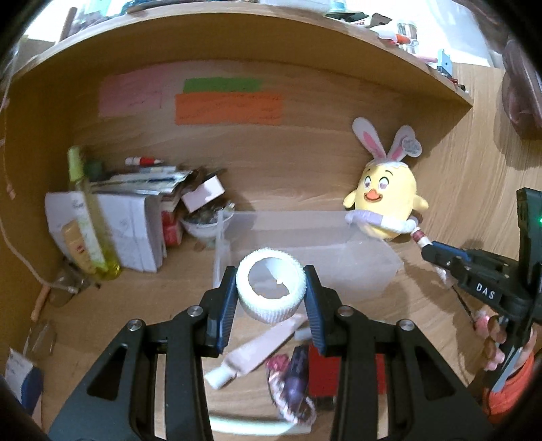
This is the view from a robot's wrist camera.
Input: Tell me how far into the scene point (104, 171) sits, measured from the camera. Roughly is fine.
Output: 33 centimeters
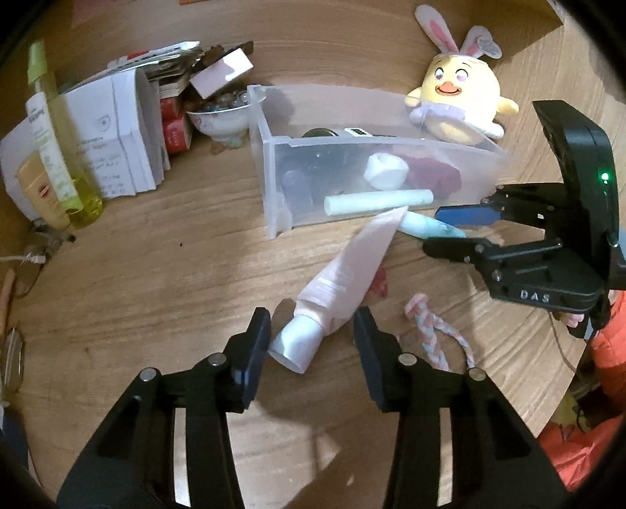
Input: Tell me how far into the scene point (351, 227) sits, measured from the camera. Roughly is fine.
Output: 19 centimeters
